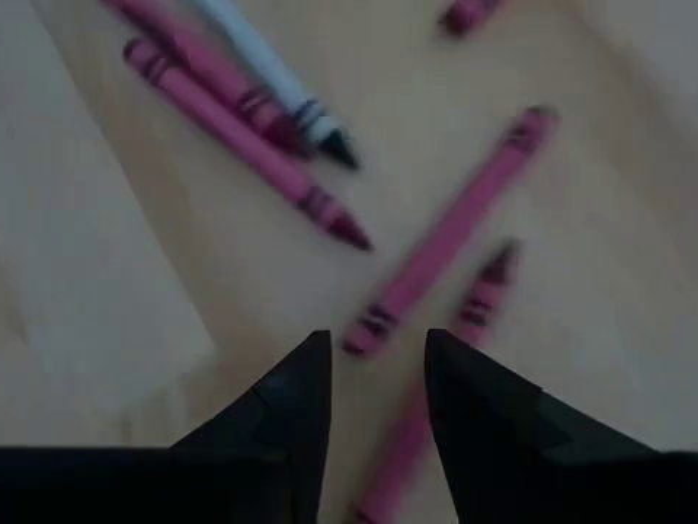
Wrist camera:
Query: What's the z-distance of the spot at (48, 73) from the camera (inches)?
Result: The depth is 5.6 inches.
Query: What's the z-distance of the spot at (64, 133) from the camera (inches)?
Result: The depth is 5.5 inches.
Query: What's the z-distance of the spot at (527, 182) from the camera (inches)?
Result: The depth is 5.2 inches.
Query: What's the z-distance of the spot at (464, 74) from the camera (inches)?
Result: The depth is 5.3 inches.
Query: What's the z-distance of the spot at (183, 176) from the camera (inches)?
Result: The depth is 5.4 inches.
Query: What's the z-distance of the spot at (137, 104) from the camera (inches)?
Result: The depth is 5.5 inches.
Query: Find the depth of the spot at (467, 414). (Unit: inches)
Result: The camera is 3.1 inches from the spot at (467, 414).
Query: Not the pixel distance, the real one: how far is the spot at (527, 182) from the spot at (467, 414) (inches)?
Result: Somewhere around 3.0 inches.
